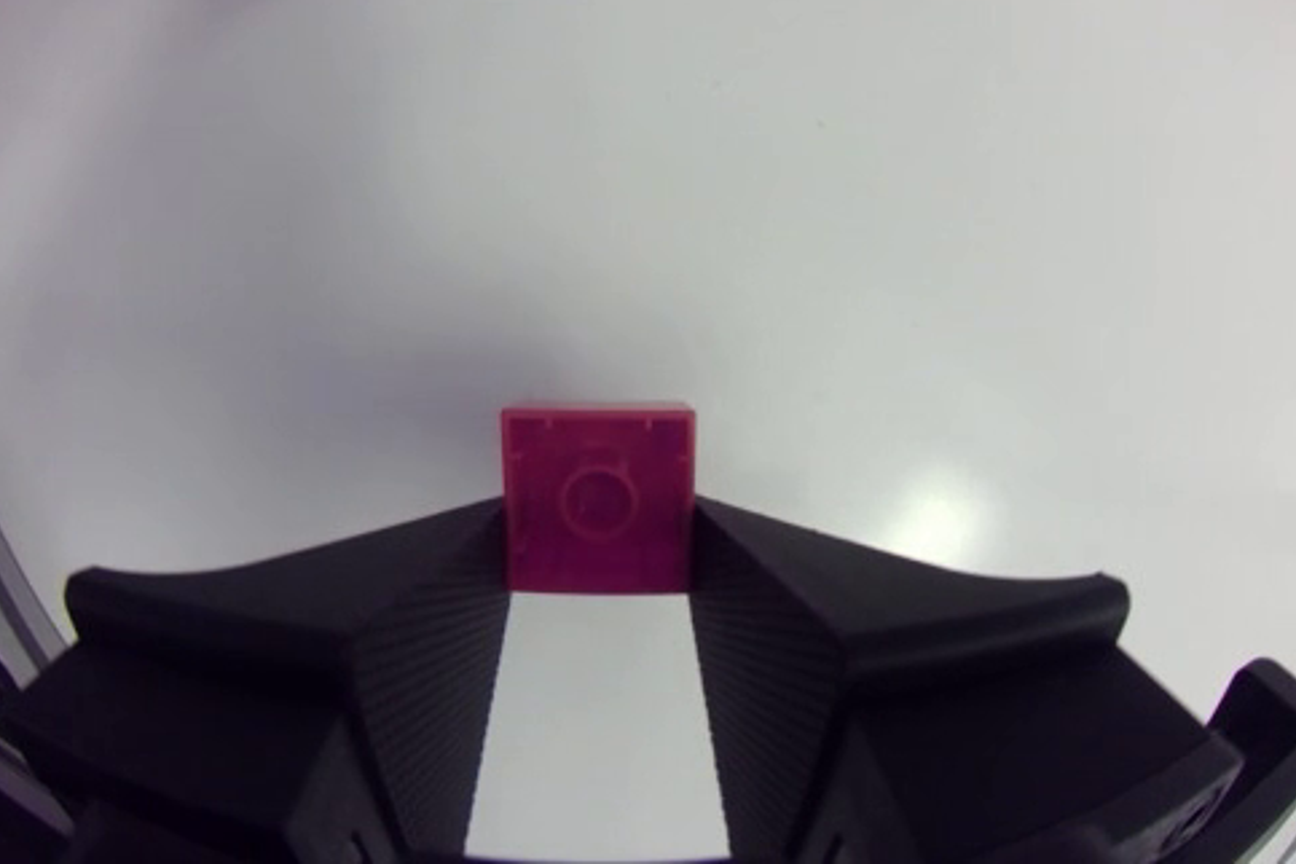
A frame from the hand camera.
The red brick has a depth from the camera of 3.7 in.
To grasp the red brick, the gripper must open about 1.2 in.
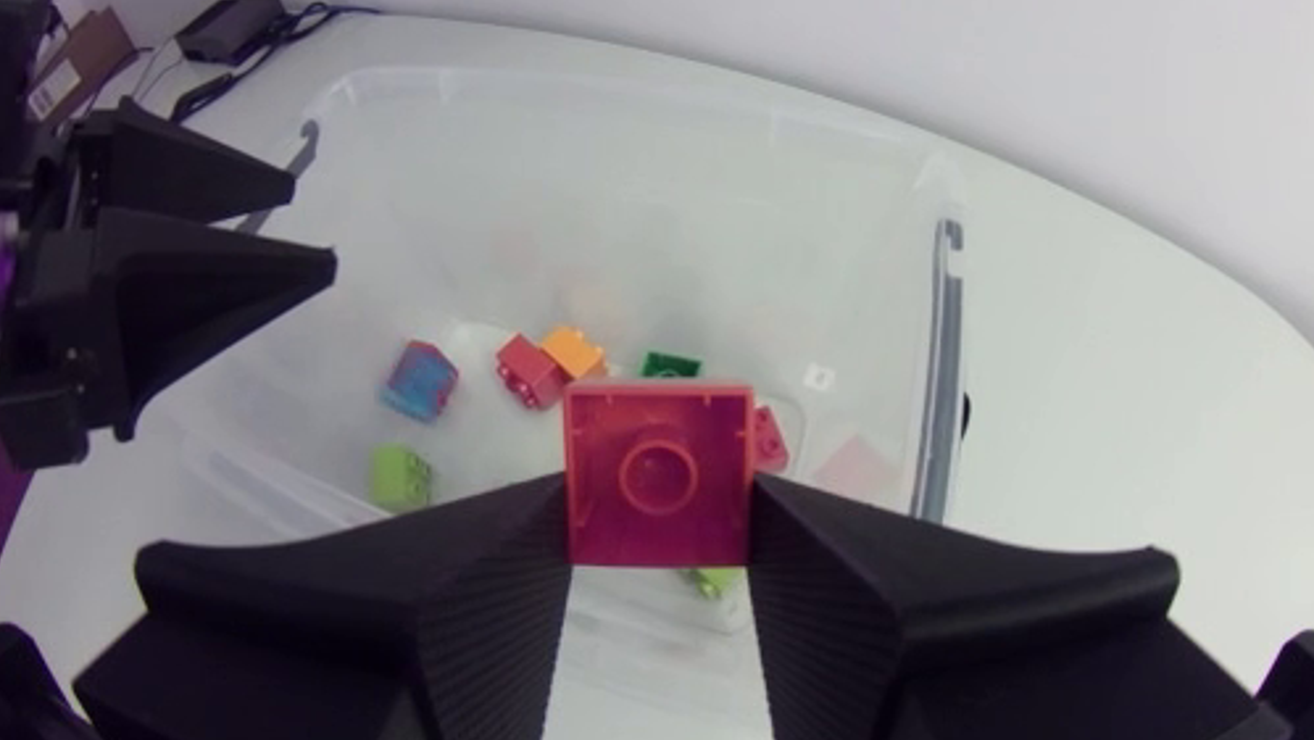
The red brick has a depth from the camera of 3.8 in.
